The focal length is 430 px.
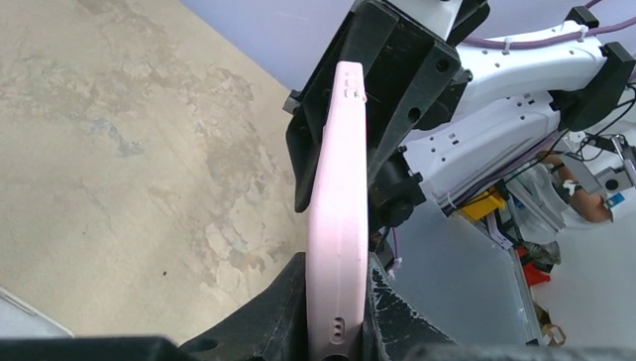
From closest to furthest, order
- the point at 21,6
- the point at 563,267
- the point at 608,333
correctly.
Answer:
the point at 21,6, the point at 608,333, the point at 563,267

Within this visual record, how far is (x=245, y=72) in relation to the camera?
0.73m

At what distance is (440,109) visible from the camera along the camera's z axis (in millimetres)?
373

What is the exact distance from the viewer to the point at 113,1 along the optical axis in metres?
0.62

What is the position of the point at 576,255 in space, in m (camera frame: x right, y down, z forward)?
(1.731, 0.501, 2.673)

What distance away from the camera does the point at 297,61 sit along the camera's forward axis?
797mm

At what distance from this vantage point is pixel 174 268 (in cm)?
42.9

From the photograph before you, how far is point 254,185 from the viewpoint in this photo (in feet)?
1.89

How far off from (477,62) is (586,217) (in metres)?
1.33

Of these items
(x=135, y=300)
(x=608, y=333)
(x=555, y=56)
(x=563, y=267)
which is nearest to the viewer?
(x=135, y=300)

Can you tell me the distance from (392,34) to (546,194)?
1369 mm

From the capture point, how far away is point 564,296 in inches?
102.05

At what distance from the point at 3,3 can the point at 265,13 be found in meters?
0.37

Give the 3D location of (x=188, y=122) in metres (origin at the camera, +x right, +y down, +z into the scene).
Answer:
(-0.165, -0.075, 0.570)

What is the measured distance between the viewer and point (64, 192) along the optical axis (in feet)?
1.33

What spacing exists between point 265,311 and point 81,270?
0.34m

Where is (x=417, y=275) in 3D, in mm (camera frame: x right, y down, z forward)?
(165, 156, 688)

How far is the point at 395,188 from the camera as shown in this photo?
53.3 cm

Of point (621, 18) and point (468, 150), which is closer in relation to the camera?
point (468, 150)

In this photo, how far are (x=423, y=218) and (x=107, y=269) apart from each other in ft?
1.93

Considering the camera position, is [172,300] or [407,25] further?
[172,300]

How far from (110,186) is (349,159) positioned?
1.286 feet

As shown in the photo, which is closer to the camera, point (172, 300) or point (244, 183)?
point (172, 300)
